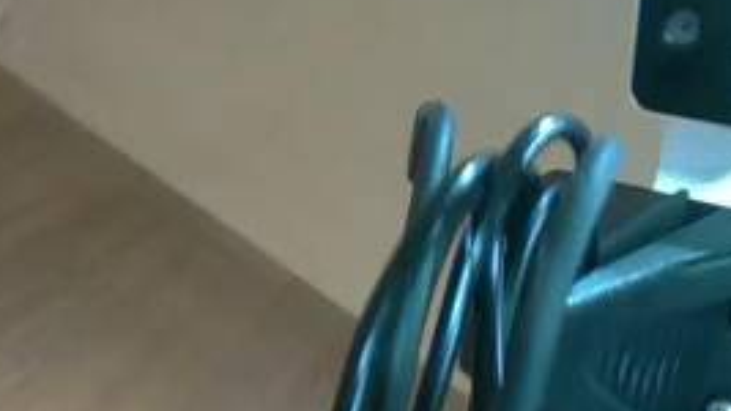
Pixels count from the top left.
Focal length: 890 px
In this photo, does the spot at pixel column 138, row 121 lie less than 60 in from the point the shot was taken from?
Yes
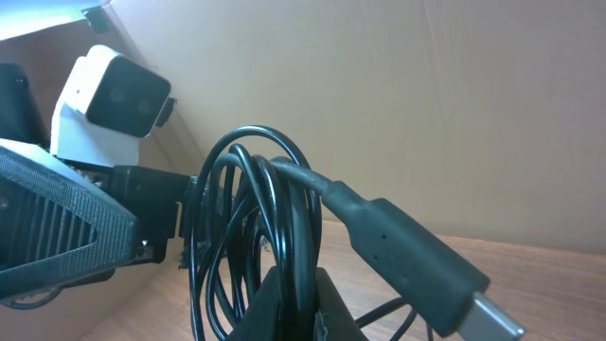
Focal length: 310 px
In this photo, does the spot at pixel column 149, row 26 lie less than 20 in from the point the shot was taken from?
No
